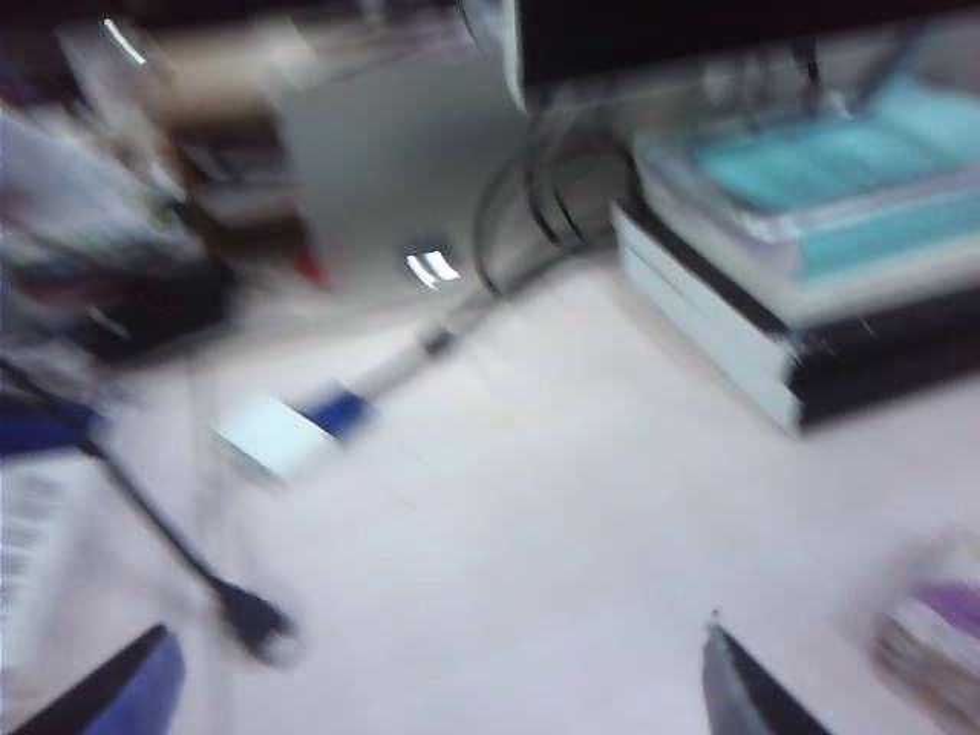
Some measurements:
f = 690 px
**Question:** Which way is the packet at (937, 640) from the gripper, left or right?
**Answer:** right

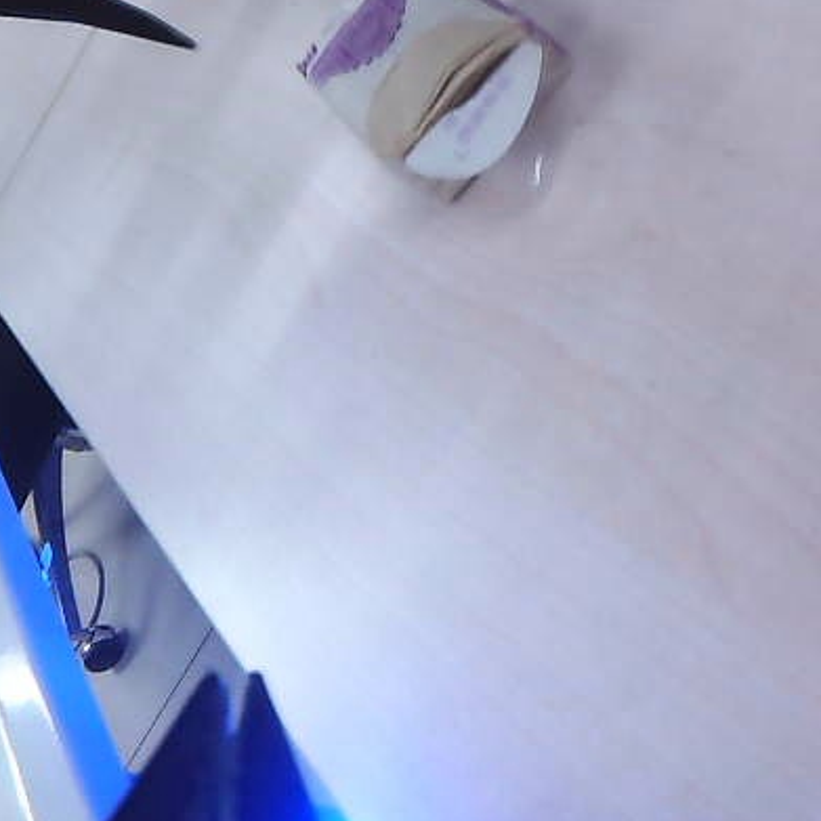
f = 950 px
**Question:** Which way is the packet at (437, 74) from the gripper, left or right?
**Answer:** right

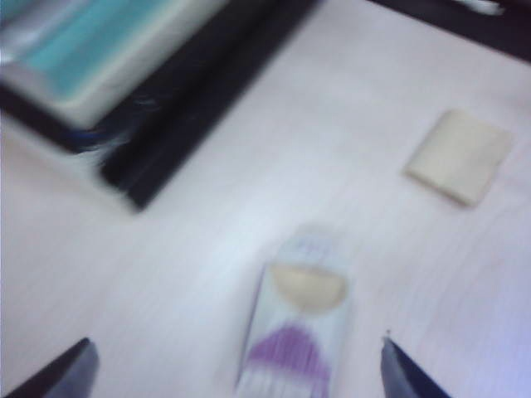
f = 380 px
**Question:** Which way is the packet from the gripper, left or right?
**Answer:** right

